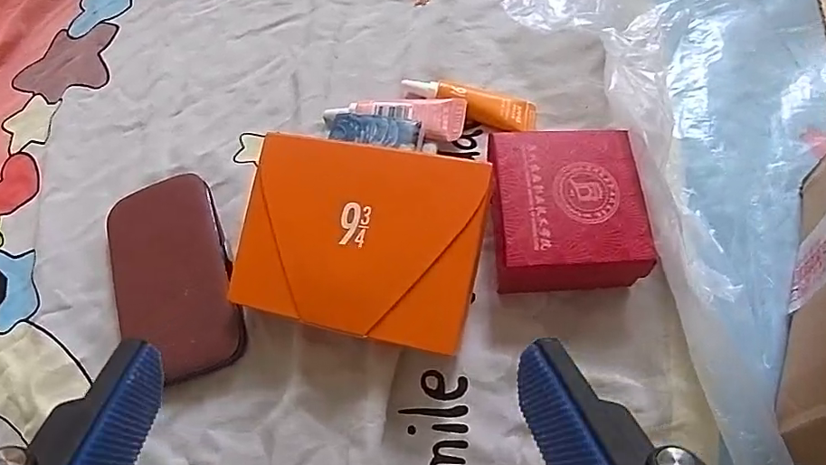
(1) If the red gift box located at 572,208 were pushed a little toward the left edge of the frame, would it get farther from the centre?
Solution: no
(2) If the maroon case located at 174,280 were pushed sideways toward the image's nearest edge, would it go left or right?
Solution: left
